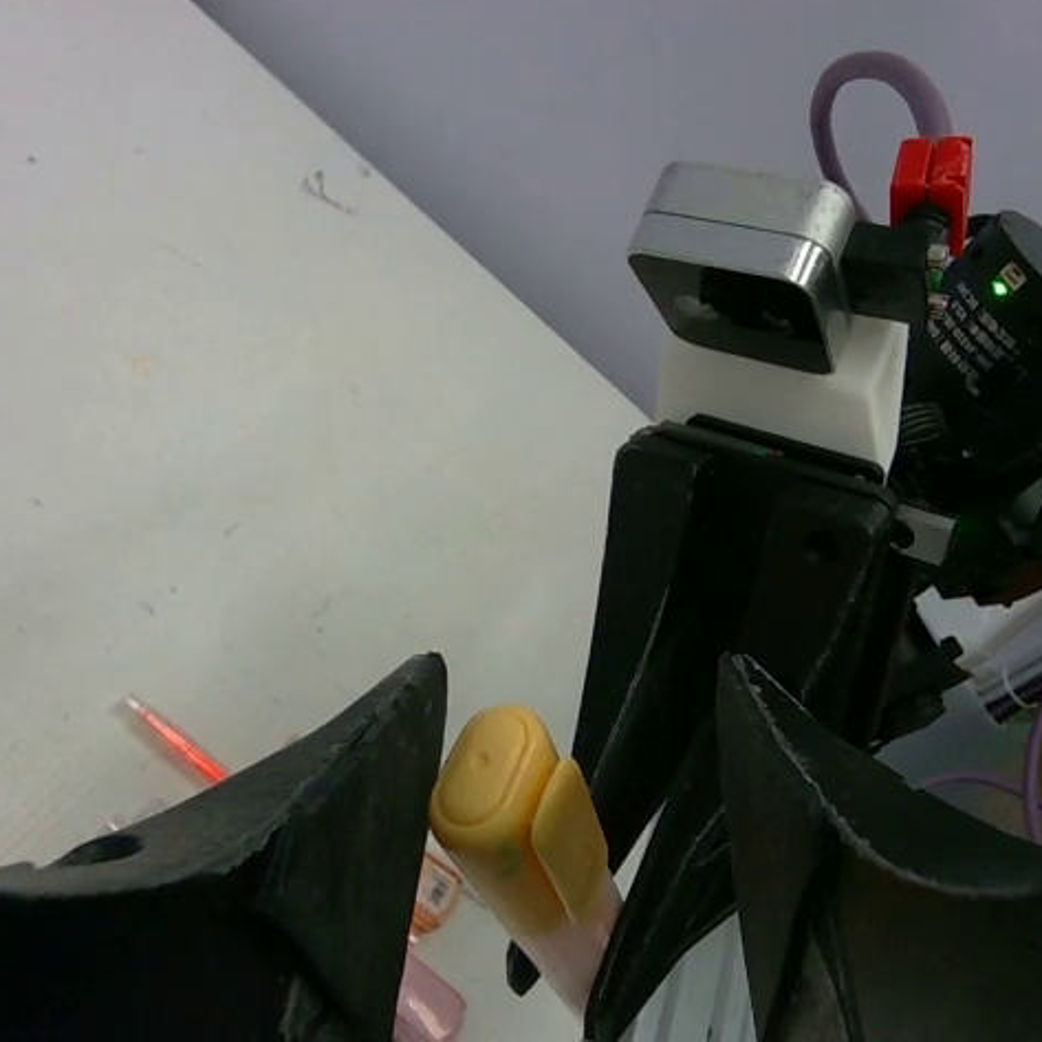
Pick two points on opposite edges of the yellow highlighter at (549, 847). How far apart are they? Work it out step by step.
Physical size: about 2.2 cm
Opposite edges: (482, 899), (594, 813)
Size in the image = sqrt((594 - 482)^2 + (899 - 813)^2) = 141 px
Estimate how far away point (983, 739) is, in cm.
81.3
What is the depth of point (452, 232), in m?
0.798
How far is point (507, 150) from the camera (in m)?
0.752
